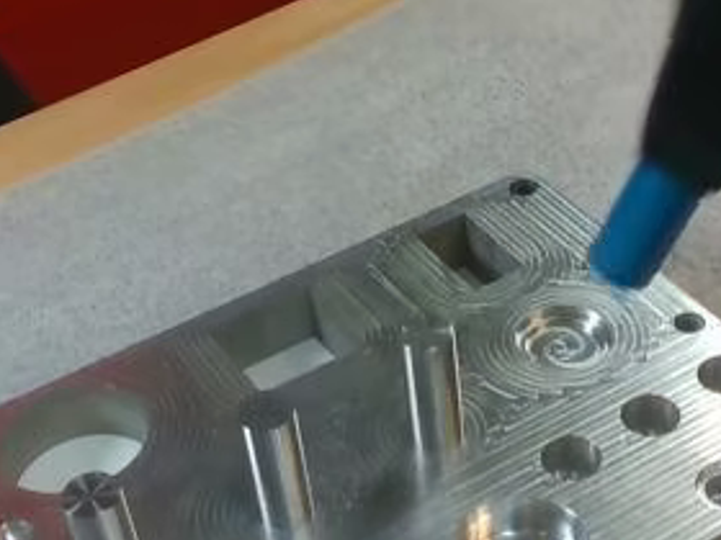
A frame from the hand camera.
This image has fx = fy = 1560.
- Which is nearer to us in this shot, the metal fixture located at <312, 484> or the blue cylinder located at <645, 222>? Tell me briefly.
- Looks like the blue cylinder.
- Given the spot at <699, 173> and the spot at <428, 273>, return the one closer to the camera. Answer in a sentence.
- That's the spot at <699, 173>.
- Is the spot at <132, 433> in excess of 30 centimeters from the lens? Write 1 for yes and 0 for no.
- 1
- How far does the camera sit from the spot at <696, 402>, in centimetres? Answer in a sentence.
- That's 48.8 centimeters.
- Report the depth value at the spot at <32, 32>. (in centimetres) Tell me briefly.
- 109.2 centimeters.
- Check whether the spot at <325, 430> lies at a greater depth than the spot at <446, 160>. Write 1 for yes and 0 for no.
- 0
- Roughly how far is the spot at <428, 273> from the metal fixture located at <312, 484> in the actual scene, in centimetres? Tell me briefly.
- 10.6 centimeters or so.
